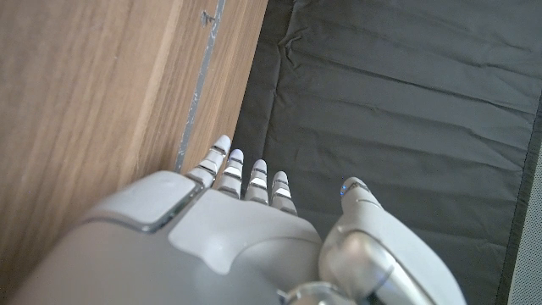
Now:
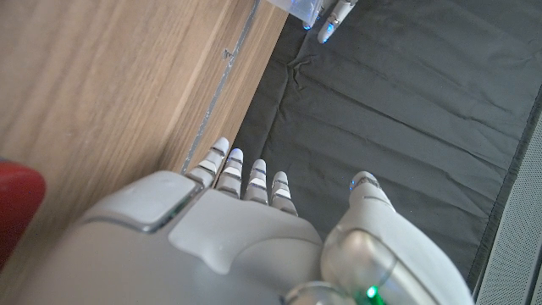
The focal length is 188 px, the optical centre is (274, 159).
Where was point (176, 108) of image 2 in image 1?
[150, 80]
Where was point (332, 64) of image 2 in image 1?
[326, 35]
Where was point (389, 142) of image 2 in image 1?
[400, 107]
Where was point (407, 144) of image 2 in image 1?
[421, 106]
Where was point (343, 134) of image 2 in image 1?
[349, 107]
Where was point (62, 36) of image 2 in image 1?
out of view
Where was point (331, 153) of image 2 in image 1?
[340, 130]
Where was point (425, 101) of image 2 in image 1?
[433, 55]
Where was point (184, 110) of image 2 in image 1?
[162, 86]
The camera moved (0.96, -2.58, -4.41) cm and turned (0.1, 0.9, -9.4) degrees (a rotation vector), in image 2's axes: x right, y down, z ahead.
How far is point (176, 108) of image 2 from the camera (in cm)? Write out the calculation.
In image 1: (150, 80)
Lens distortion: small, but non-square pixels can throw off triangulation
Depth ~ 19.7 cm
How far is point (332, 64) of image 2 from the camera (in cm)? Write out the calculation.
In image 1: (326, 35)
Lens distortion: small, but non-square pixels can throw off triangulation
Depth ~ 56.1 cm
